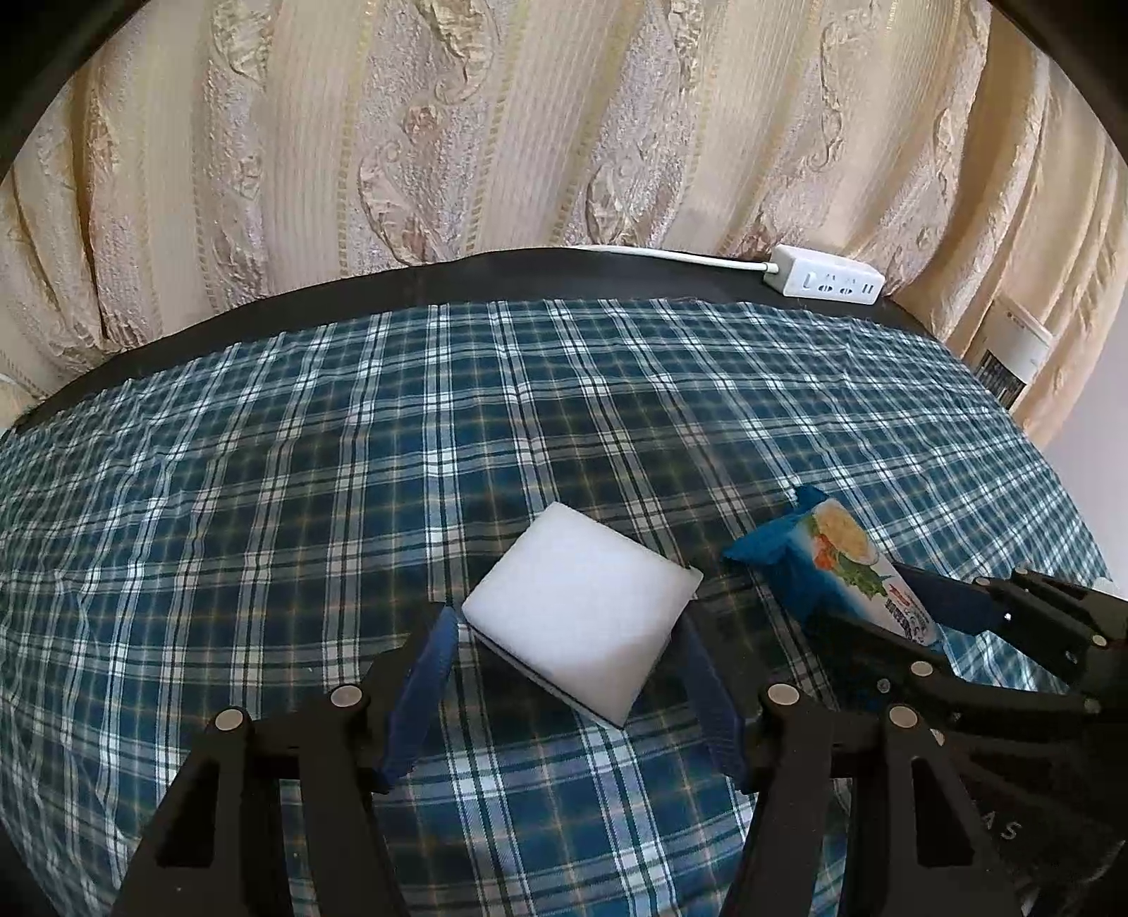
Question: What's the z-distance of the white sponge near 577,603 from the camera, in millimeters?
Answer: Around 110 mm.

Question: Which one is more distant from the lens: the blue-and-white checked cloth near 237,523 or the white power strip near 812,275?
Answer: The white power strip.

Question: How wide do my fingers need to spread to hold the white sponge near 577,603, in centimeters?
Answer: Around 4.9 cm.

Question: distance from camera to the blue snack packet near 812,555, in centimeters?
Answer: Around 13.3 cm.

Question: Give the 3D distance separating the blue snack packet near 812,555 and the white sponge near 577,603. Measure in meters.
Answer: Around 0.085 m.

